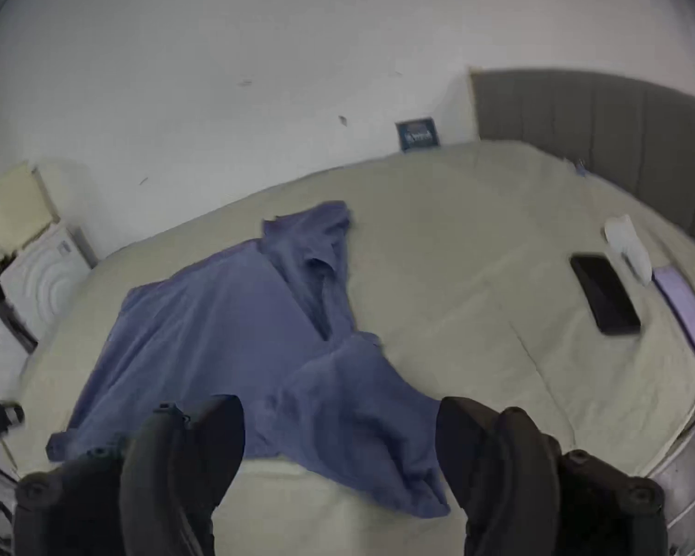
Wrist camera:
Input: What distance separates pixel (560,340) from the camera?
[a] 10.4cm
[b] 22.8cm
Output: [b]
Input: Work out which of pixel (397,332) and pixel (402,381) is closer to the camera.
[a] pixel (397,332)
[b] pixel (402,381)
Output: [b]
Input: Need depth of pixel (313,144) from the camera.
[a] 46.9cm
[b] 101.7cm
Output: [b]
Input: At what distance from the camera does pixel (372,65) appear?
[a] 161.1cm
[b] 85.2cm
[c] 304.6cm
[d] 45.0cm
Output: [b]
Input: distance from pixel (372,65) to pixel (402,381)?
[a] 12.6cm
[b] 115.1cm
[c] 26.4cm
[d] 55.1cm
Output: [b]
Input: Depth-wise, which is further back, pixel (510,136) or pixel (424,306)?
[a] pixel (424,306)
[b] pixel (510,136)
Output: [b]
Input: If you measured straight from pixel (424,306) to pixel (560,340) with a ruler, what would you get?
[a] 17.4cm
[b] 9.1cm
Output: [a]
